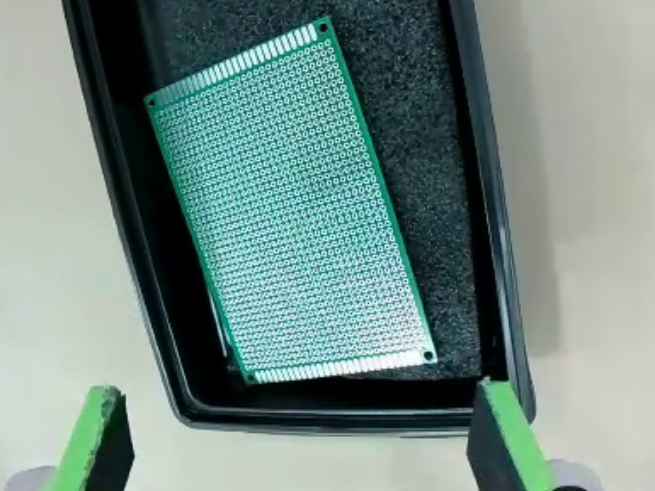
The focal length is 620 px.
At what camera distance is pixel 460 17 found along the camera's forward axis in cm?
15.9

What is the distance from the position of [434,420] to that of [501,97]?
109 millimetres

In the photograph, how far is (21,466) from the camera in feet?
1.142

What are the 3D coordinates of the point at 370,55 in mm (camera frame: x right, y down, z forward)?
(14, -60, 188)

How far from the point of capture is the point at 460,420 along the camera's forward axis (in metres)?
0.199

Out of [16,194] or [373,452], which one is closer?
[373,452]

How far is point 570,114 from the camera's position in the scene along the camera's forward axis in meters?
0.183

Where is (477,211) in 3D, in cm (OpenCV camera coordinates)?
(4.7, -1.1, 18.9)

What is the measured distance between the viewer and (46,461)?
0.336 meters

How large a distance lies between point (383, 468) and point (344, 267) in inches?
3.94

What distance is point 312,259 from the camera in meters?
0.214

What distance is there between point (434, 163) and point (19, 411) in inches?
11.42

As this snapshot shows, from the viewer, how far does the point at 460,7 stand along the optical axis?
0.518ft

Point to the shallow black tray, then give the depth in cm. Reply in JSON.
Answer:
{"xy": [111, 163], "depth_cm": 20.7}

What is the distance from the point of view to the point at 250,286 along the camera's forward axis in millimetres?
226

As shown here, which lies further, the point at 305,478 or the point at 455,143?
the point at 305,478

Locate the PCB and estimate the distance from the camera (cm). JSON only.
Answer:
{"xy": [288, 211], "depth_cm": 21.1}

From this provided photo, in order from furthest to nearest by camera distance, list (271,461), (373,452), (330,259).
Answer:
(271,461) → (373,452) → (330,259)

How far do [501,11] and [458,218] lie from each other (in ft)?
0.224
